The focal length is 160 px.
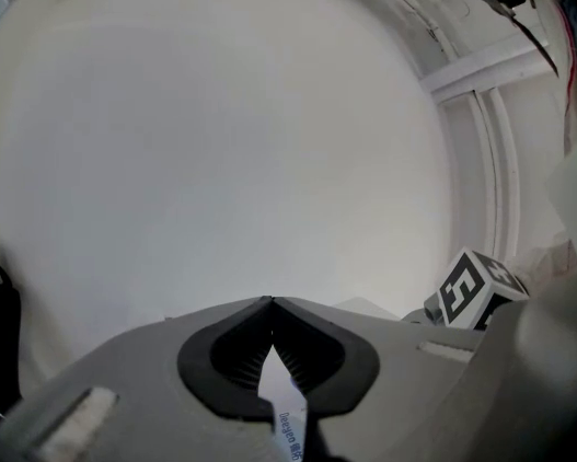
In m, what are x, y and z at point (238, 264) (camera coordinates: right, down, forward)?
(-0.139, 0.095, 0.444)

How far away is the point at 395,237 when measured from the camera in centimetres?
69.8

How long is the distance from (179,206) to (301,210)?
34.3 centimetres

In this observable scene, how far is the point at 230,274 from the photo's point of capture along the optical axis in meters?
0.441

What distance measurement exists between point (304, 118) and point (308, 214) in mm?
310

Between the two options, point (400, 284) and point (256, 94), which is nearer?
point (256, 94)

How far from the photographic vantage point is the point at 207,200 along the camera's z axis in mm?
390

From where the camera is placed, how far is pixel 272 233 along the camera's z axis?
469mm

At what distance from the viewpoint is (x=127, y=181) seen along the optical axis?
29.7cm

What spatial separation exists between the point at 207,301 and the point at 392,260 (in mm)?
761

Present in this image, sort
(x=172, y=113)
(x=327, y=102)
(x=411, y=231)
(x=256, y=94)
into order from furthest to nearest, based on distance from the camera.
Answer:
(x=411, y=231) → (x=327, y=102) → (x=256, y=94) → (x=172, y=113)

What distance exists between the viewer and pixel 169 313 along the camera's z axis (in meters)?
0.390

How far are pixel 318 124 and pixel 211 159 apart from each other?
36.1 centimetres

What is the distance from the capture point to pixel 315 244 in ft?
1.739

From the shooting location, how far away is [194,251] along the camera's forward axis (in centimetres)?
39.3

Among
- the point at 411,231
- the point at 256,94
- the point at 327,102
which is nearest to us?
the point at 256,94

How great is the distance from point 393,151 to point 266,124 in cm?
59.1

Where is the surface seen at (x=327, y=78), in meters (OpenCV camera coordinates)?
(0.169, -0.579, 0.486)

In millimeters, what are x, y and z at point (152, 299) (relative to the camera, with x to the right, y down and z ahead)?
(-377, 204, 365)

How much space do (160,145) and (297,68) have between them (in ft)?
1.731

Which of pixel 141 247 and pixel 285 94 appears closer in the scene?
pixel 141 247

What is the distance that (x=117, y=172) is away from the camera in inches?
11.06

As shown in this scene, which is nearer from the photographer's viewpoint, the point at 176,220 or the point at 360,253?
the point at 176,220
